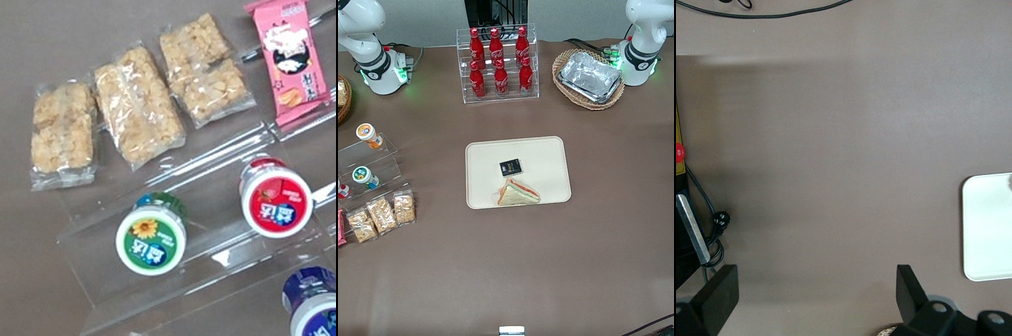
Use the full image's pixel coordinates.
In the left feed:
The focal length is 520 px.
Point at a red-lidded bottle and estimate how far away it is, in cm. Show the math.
Pixel: (275, 201)
Edges: (277, 164), (277, 238)
Size in pixels = 238 − 164 = 74 px
Real size ≈ 5.9 cm
Depth = focal length × real size ÷ size in pixels = 520 × 5.9 ÷ 74 = 41.5 cm
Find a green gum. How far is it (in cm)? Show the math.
Pixel: (151, 240)
Edges: (127, 267), (177, 212)
Size in pixels = √((177 − 127)² + (267 − 212)²) = 74 px
Real size ≈ 6.0 cm
Depth = focal length × real size ÷ size in pixels = 520 × 6.0 ÷ 74 = 42.2 cm
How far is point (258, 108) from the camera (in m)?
0.55
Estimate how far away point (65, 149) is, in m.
0.51
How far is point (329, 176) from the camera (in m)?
0.57
